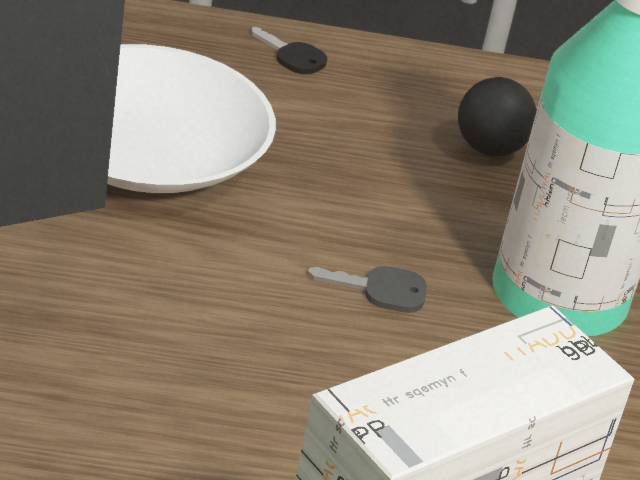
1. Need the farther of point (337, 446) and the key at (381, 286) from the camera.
The key at (381, 286) is deeper.
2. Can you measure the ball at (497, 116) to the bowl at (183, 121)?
approx 15.5 cm
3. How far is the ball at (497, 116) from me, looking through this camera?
Depth: 86.7 cm.
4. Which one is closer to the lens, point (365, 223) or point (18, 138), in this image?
The closer one is point (18, 138).
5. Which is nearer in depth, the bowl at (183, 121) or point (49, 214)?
The closer one is point (49, 214).
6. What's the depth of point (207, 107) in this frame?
87.4 cm or so.
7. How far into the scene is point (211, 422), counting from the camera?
70.9 cm.
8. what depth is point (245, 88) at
It's 86.9 cm away.
